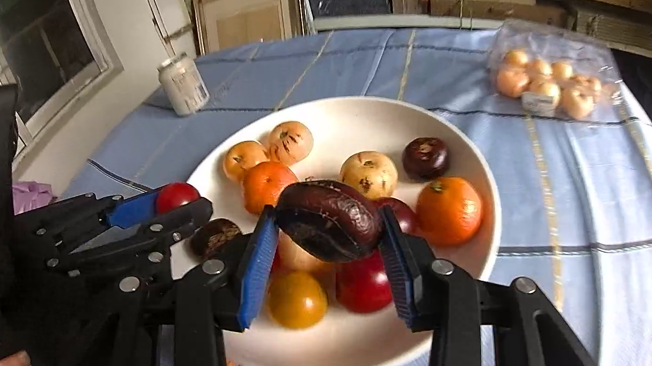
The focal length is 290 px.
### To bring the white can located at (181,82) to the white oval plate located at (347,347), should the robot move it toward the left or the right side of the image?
Right.

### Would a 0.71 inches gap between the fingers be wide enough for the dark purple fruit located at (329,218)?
No.

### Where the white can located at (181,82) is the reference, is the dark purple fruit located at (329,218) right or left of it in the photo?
Right.

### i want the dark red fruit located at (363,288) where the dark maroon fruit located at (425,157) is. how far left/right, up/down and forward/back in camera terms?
Right 2.3 inches; up 2.7 inches; forward 3.0 inches.

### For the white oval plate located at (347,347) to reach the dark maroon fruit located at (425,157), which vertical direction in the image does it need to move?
Up.

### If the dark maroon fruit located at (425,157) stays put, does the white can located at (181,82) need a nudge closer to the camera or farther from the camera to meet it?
Closer.

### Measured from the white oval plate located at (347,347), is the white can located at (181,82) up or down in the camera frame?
Up.

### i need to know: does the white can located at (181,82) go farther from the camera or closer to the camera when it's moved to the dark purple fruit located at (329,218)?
Closer.

